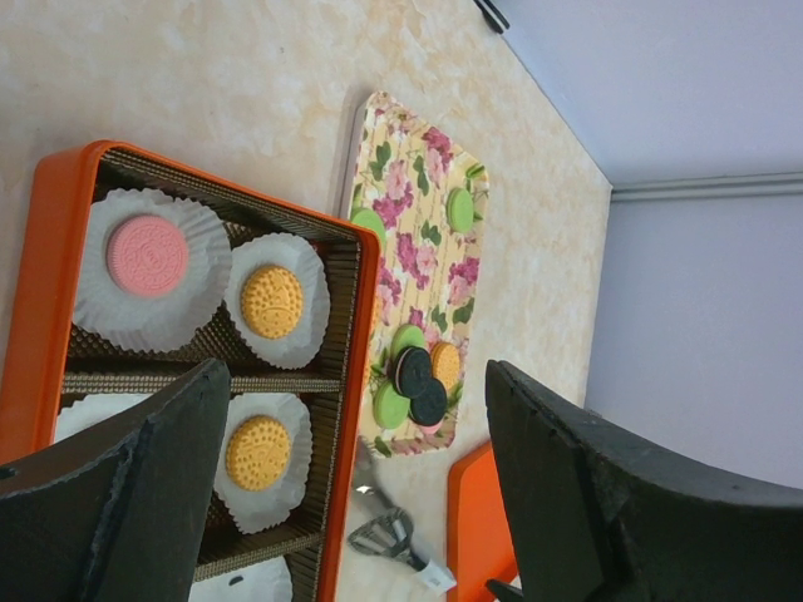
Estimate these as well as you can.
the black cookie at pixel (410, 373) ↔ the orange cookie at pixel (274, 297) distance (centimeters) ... 16.7
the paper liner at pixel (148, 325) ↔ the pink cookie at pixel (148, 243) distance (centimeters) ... 4.4
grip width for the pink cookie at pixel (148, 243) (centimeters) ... 4.4
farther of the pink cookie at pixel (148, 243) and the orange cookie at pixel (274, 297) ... orange cookie
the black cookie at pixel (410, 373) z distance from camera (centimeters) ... 47.6
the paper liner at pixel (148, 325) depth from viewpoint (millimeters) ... 296
